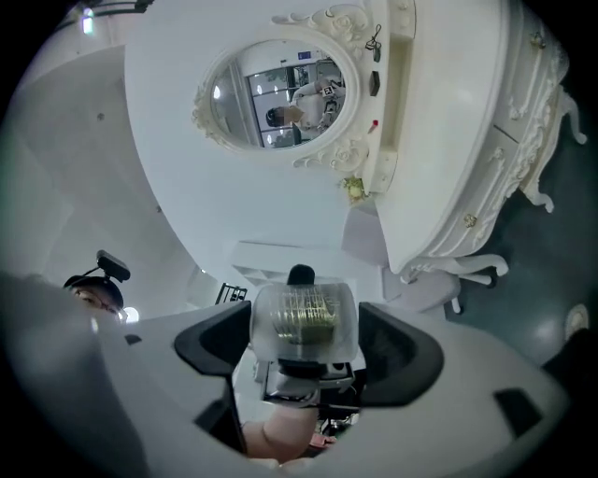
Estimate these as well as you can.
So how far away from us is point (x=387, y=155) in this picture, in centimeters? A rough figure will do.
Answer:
Around 40 centimeters.
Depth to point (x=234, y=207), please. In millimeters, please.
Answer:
Approximately 954 millimeters.
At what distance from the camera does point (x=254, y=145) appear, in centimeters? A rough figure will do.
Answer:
It's roughly 59 centimeters from the lens.
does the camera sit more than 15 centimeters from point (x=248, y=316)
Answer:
no
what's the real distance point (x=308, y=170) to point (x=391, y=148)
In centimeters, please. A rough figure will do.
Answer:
Straight line: 37 centimeters.
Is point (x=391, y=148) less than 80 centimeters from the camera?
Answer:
yes
